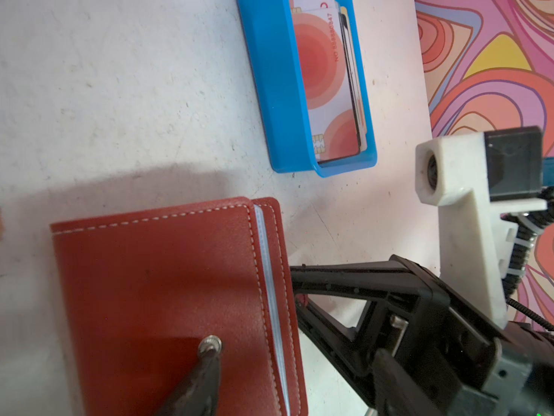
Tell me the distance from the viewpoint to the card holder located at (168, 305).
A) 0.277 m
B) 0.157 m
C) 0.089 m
C
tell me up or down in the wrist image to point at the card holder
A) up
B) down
A
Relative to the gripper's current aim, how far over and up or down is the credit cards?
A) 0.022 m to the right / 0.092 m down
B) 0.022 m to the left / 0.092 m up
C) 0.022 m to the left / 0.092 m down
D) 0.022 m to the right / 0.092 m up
D
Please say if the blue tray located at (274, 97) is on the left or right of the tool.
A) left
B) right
A
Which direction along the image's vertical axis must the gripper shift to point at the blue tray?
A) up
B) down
A
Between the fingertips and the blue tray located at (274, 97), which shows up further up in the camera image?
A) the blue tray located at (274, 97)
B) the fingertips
A
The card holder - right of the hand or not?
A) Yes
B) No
B
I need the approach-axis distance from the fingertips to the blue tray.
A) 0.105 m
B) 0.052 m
A
